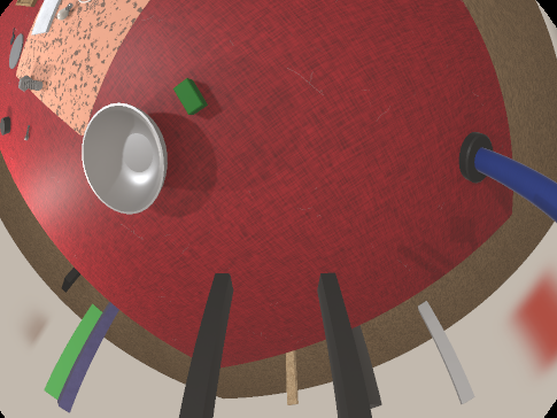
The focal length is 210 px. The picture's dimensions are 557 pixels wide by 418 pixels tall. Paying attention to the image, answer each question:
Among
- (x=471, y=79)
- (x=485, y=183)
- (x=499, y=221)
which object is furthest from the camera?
(x=499, y=221)

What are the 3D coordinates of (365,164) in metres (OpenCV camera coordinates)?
(0.120, -0.061, 0.267)

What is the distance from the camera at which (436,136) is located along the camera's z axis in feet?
0.800

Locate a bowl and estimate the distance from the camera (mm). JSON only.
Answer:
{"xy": [124, 157], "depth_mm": 250}

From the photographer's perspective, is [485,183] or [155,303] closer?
[485,183]

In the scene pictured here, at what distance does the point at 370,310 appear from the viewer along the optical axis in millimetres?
412

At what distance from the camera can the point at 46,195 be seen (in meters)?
0.271

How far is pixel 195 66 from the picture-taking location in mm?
206

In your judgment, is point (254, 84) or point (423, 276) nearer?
point (254, 84)

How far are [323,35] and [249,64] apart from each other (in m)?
0.099

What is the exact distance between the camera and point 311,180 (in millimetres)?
278

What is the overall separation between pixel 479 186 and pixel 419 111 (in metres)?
0.220

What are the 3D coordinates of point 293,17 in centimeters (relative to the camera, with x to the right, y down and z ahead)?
(2.0, -23.3, 18.1)

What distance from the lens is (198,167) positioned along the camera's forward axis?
26.6cm

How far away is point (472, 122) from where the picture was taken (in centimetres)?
22.7

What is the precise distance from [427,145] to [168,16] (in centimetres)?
41.0

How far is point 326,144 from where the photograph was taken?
0.839 feet

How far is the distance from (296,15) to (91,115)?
13.16 inches

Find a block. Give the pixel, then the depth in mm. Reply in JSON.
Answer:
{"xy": [190, 97], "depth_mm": 206}
